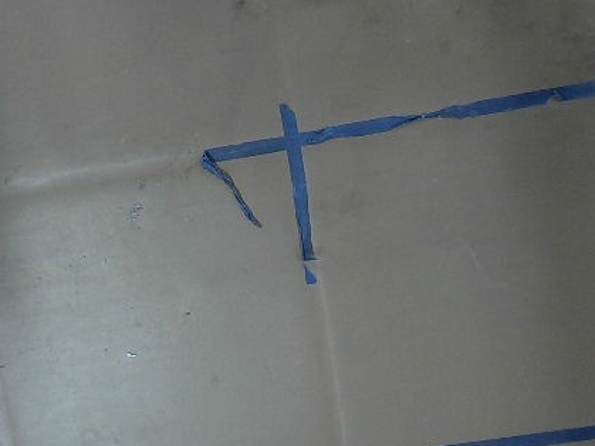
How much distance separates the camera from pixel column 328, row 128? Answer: 46.9 centimetres.
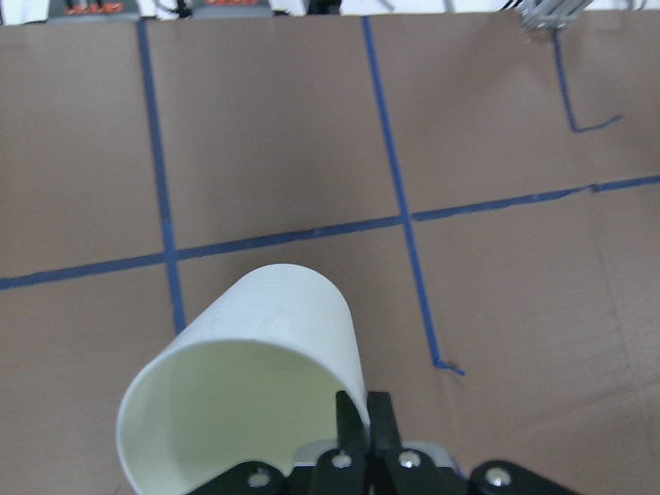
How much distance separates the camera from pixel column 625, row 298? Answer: 61.7 centimetres.
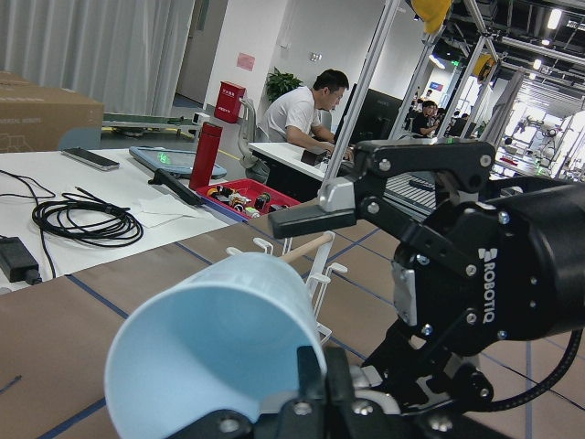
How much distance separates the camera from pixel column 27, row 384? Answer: 47.6 centimetres.
